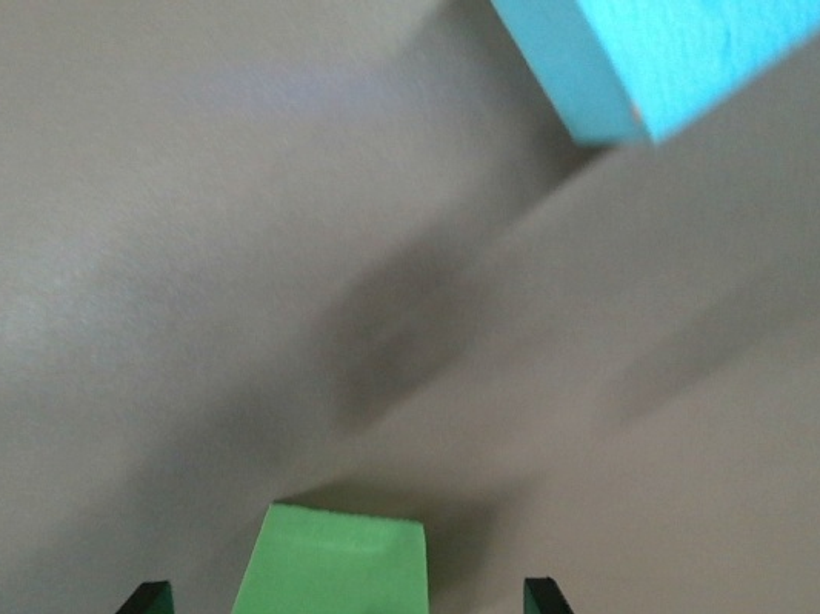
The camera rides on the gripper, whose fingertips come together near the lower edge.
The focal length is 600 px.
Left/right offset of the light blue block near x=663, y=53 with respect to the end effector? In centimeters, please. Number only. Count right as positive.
+6.3
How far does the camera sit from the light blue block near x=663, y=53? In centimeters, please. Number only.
11.3
